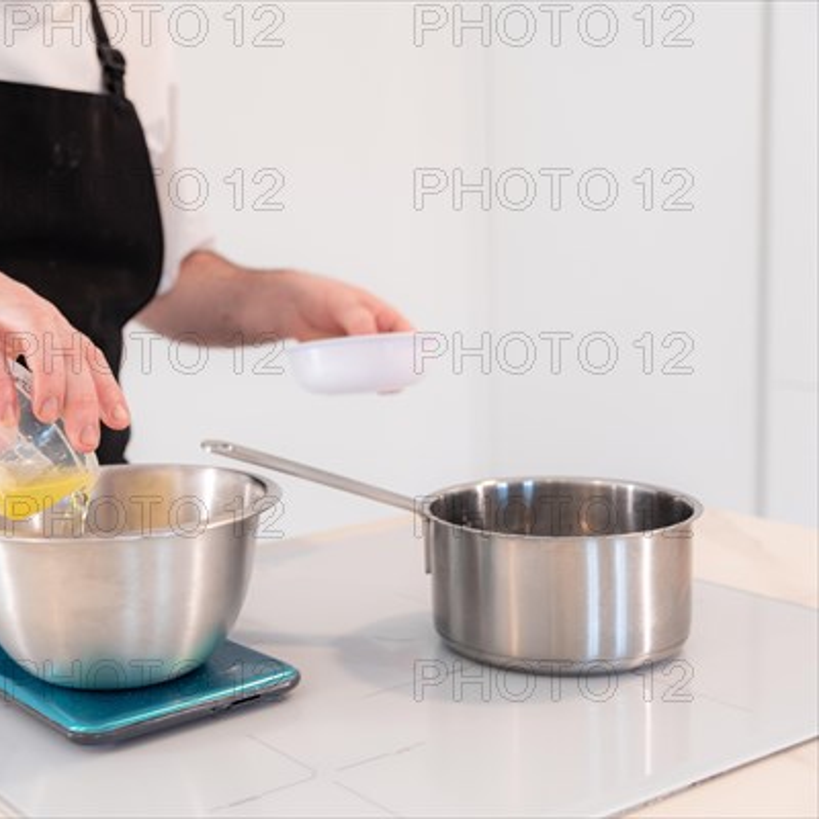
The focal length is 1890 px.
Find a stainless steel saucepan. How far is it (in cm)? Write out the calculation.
Location: (545, 568)
Endpoints: (201, 445), (688, 605)
Size in the image = √((688 - 201)² + (605 - 445)²) = 513 px
Real size ≈ 33.3 cm
Depth = focal length · real size / size in the image = 1890 · 33.3 / 513 = 122.7 cm
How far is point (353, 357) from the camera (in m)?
1.508
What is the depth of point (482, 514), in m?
1.357
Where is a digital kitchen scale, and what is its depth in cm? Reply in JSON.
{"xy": [125, 703], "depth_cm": 118.1}
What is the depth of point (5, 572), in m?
1.184
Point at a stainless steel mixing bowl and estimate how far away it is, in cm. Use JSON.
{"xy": [117, 572], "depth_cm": 116.2}
